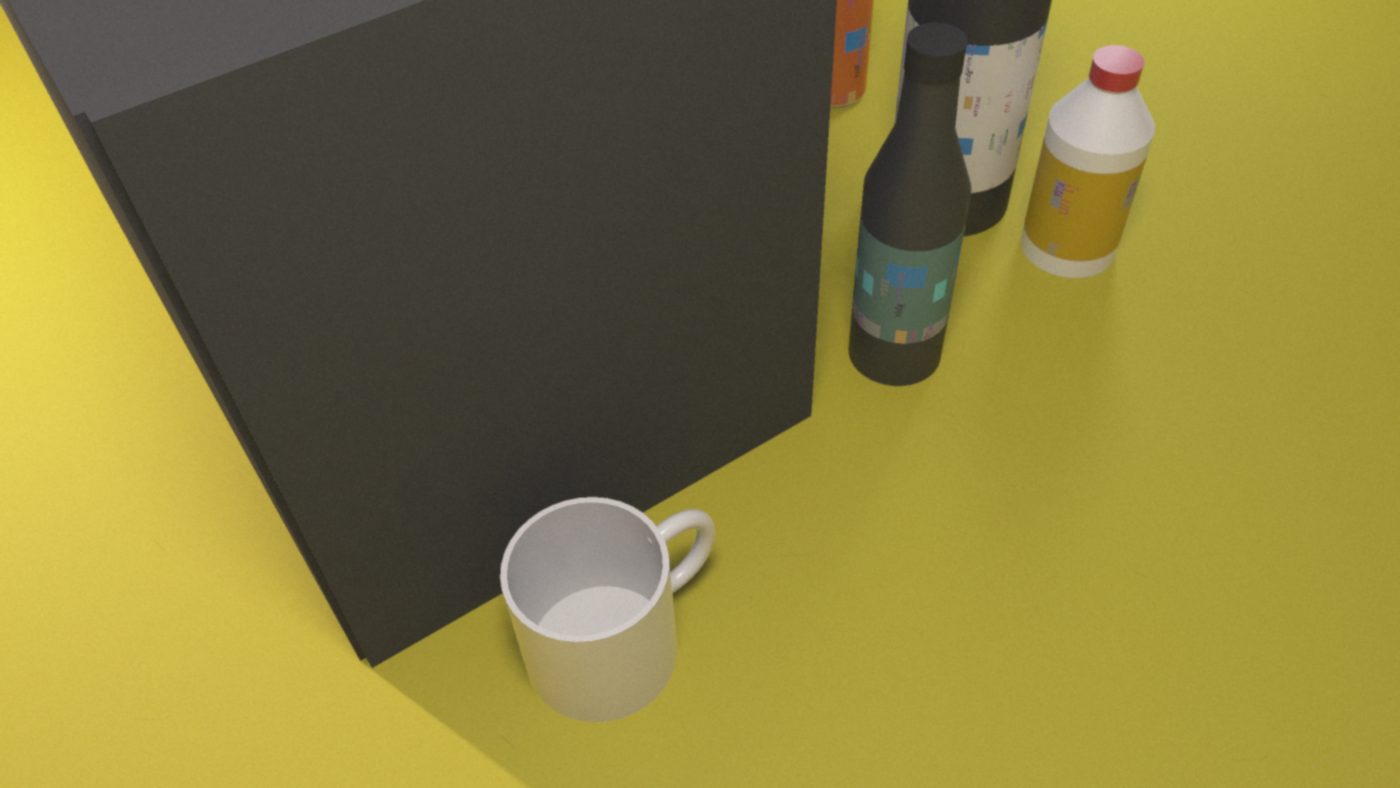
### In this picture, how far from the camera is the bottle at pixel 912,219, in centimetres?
64.3

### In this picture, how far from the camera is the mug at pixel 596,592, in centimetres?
65.1

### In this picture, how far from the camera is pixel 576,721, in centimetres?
60.7

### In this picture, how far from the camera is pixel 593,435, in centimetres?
61.4

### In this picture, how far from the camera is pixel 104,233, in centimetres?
86.8

